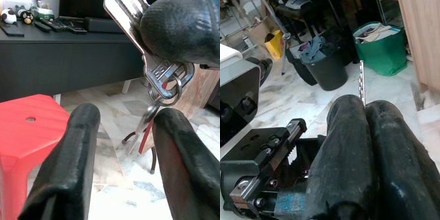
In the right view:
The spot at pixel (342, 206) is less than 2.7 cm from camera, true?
No

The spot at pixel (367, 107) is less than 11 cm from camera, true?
Yes

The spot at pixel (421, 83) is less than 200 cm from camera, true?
Yes

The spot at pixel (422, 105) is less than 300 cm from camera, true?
Yes

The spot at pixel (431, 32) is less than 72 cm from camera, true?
No

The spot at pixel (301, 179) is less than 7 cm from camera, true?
No

